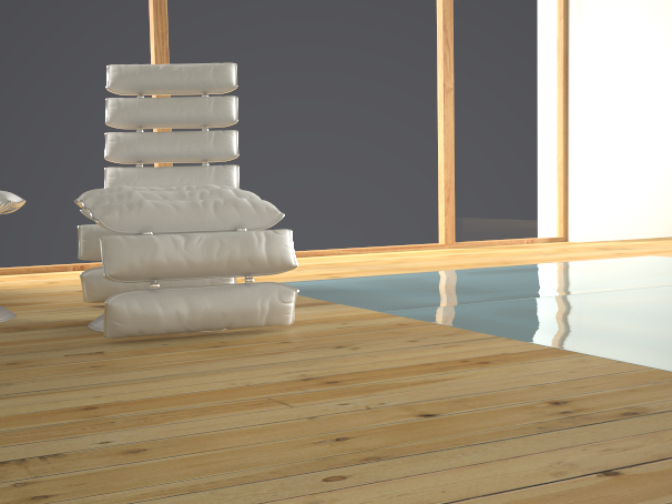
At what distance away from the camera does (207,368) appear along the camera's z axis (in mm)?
2349

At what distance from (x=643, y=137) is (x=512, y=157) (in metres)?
1.04

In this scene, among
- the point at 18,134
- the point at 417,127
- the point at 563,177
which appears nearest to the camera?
the point at 18,134

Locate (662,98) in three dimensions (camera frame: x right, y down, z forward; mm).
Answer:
(2284, -1073, 6938)

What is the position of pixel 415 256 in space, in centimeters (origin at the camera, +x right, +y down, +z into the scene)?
(45, 3, 565)

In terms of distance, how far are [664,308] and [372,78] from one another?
3.09 meters

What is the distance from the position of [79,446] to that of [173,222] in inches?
50.2

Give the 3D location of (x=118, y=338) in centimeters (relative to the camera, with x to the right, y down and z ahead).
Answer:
(-61, 24, 274)

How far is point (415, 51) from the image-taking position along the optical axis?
20.0ft

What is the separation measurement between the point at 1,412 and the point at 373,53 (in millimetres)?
4404

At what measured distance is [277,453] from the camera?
1594 millimetres

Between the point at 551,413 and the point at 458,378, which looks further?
the point at 458,378

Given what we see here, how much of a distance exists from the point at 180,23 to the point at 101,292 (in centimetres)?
228

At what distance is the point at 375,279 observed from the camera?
14.5 ft

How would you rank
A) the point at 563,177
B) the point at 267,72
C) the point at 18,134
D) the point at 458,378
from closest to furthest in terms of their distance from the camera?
the point at 458,378
the point at 18,134
the point at 267,72
the point at 563,177

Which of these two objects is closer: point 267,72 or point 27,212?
point 27,212

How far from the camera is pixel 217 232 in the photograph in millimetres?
2842

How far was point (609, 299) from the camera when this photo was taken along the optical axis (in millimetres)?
3535

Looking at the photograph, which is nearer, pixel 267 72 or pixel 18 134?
pixel 18 134

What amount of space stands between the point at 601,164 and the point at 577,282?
2.79 meters

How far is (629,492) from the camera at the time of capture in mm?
1371

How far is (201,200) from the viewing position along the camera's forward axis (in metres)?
2.94

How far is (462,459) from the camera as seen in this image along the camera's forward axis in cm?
155
